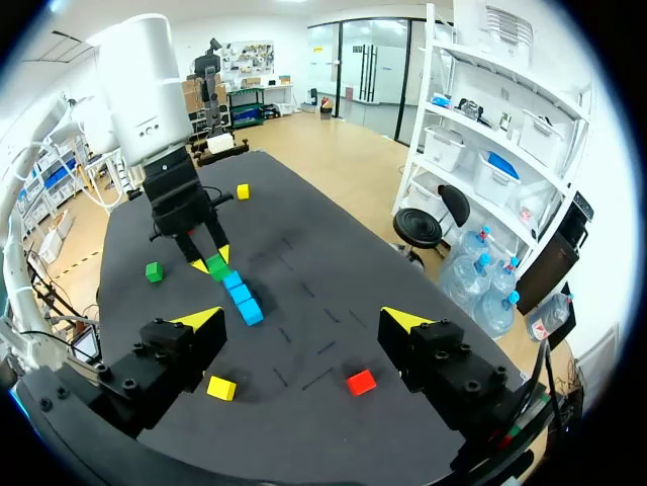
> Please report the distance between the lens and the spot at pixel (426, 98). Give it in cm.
100.3 cm
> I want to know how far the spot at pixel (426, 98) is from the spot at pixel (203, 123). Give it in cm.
341.8 cm
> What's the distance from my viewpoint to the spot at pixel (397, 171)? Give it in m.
2.278 m
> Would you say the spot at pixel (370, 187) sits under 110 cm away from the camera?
Nope
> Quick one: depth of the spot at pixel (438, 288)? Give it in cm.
38.1 cm
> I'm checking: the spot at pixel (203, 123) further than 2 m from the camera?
Yep
